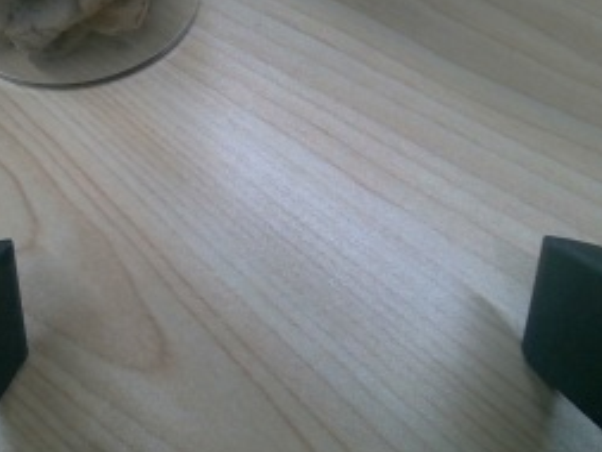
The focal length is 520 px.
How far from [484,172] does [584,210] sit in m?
0.02

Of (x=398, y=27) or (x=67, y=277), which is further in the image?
(x=398, y=27)

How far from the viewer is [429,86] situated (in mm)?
121

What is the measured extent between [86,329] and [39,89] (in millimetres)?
58

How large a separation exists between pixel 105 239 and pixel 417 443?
64 millimetres

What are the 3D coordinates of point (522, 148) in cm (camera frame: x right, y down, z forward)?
(4.6, -1.6, 11.6)

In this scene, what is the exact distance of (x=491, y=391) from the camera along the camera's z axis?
9.1 centimetres

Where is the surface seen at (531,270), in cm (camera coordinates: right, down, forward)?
(4.2, 0.8, 10.3)

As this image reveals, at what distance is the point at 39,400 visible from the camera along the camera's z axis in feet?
0.26

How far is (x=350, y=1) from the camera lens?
13.2 cm

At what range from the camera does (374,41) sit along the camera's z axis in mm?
126

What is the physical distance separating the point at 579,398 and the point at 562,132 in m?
0.06

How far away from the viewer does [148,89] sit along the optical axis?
112mm

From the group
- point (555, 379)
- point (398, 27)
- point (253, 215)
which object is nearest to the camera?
point (555, 379)

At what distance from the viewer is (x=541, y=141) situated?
11.8cm

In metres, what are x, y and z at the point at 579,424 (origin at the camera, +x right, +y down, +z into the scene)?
(0.044, 0.032, 0.091)

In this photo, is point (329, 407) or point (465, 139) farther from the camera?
point (465, 139)

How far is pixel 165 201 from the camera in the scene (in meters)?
0.10

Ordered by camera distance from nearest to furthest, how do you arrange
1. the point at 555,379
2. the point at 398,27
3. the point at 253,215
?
the point at 555,379, the point at 253,215, the point at 398,27

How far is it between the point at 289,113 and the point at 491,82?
4.7 cm

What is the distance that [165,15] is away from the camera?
0.362ft

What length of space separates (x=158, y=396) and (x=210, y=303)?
0.02 meters

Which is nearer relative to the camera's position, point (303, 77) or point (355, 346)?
point (355, 346)
